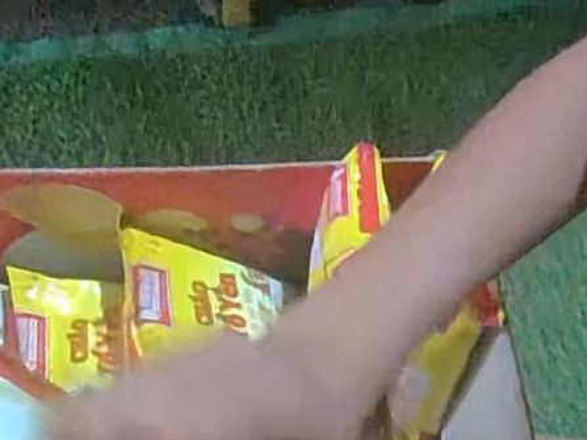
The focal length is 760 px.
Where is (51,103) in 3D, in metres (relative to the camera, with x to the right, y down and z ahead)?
(-0.205, -0.099, 0.638)

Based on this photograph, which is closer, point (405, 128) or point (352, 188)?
point (352, 188)

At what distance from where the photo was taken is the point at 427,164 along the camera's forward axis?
44.4 cm

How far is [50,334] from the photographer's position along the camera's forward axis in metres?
0.44

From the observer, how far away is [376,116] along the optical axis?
0.66 m

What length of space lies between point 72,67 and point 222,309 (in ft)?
1.06

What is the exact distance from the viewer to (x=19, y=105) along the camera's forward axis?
0.64 meters

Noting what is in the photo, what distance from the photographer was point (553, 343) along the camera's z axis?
54.3 cm

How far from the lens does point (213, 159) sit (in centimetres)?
62.0

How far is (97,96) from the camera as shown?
641 mm

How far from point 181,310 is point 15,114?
30.4 centimetres

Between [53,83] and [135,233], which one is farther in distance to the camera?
[53,83]

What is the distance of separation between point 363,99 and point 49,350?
14.16 inches

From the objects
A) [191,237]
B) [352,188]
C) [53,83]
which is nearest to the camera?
[352,188]

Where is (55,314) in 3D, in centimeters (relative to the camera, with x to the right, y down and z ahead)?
(-14.2, 5.6, 44.9)

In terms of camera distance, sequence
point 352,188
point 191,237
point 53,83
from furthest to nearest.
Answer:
point 53,83
point 191,237
point 352,188

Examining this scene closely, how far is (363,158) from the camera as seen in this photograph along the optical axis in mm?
435

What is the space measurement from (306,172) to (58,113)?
28.8 centimetres

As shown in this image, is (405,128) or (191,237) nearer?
(191,237)

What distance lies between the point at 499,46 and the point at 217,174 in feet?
1.33

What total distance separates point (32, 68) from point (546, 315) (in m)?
0.47

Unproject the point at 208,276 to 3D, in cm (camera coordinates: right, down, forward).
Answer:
(-5.2, 3.4, 45.9)

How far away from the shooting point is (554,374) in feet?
1.74
